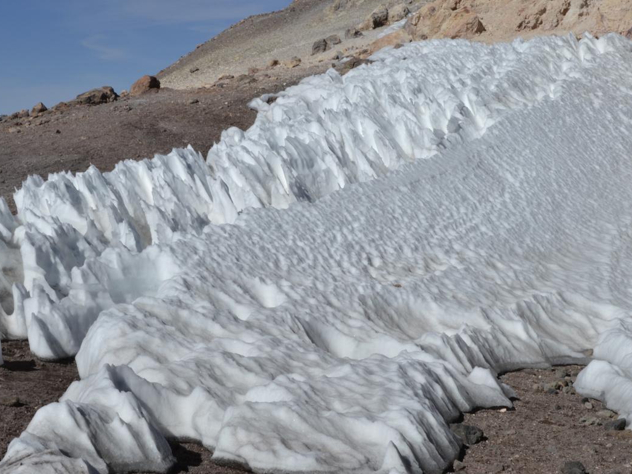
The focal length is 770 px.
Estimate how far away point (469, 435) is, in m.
5.062
